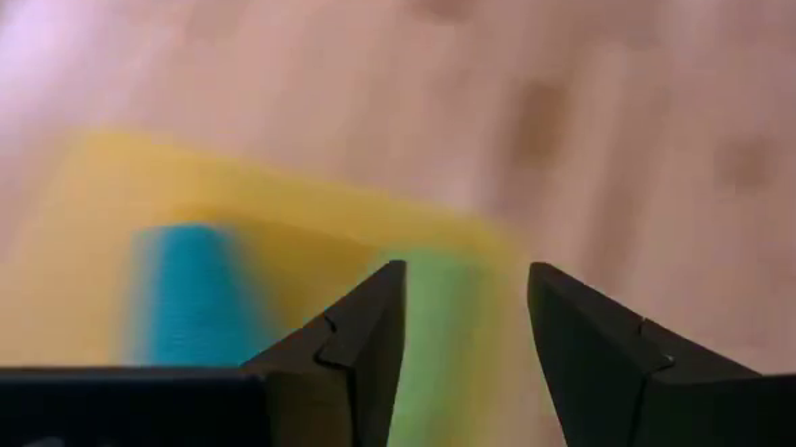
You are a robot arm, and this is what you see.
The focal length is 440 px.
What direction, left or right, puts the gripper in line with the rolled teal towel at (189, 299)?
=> left
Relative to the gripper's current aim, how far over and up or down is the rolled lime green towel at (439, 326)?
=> 0.9 cm to the left, then 7.6 cm down
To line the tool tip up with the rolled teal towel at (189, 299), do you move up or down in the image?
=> down
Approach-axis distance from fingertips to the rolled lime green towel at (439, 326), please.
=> 9.0 cm
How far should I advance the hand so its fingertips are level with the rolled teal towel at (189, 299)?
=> 5.9 cm
